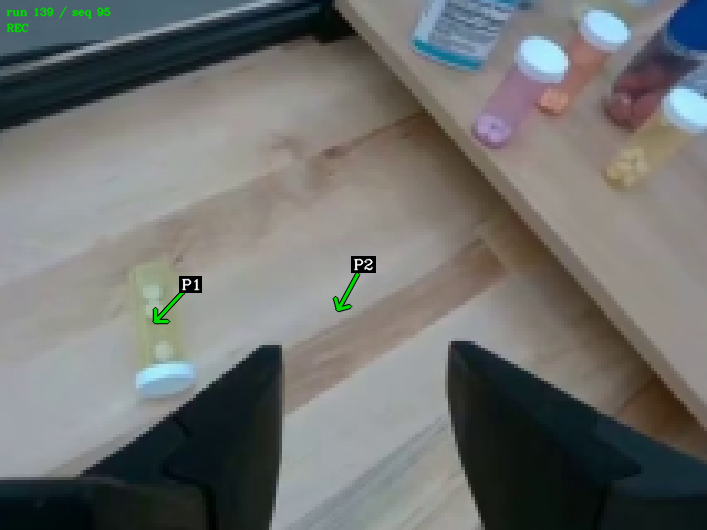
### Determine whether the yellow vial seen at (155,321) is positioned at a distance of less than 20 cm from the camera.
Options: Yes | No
No

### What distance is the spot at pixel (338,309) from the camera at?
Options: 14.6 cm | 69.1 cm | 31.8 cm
31.8 cm

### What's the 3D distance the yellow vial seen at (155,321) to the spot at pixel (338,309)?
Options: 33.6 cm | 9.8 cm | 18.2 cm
9.8 cm

